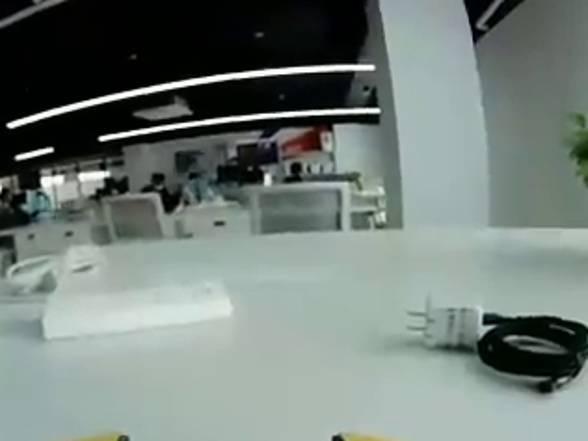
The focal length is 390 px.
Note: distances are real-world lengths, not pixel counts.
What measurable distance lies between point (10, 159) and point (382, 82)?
496.7 cm

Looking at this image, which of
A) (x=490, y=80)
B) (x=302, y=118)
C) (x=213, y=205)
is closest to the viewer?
(x=213, y=205)

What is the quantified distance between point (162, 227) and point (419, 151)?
6.162 ft

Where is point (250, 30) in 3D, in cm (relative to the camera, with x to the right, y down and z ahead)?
(-39.3, -203.6, 385.2)

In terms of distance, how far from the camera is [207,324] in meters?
0.38

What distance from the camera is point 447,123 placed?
2.72 meters

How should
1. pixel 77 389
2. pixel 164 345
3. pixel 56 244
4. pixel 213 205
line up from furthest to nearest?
pixel 213 205, pixel 56 244, pixel 164 345, pixel 77 389

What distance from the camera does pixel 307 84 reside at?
5122 millimetres

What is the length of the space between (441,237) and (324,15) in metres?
3.36

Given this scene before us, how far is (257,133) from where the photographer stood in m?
5.22

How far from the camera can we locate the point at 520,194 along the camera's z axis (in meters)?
3.37

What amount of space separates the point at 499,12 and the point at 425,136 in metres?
1.86

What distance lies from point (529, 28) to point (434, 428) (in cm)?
373.0

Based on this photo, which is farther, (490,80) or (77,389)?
(490,80)

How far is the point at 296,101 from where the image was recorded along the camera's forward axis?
521.9 centimetres

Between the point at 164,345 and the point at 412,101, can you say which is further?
the point at 412,101

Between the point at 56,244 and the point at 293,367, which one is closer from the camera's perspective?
the point at 293,367

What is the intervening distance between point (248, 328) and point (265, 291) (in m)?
0.14

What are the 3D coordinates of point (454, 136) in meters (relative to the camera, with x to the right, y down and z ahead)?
(1.203, -0.638, 2.723)

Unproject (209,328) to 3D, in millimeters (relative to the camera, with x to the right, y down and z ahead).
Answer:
(-80, 103, 361)

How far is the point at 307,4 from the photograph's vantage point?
132.08 inches

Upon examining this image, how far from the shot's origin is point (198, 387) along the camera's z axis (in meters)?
0.24

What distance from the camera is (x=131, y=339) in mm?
334
